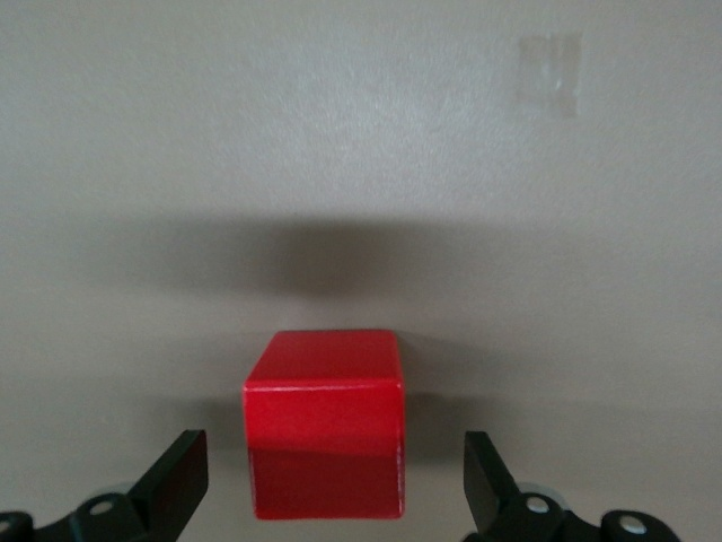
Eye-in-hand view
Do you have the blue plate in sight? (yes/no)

No.

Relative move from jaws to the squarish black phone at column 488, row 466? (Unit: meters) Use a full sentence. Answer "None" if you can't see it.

None

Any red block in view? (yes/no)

Yes.

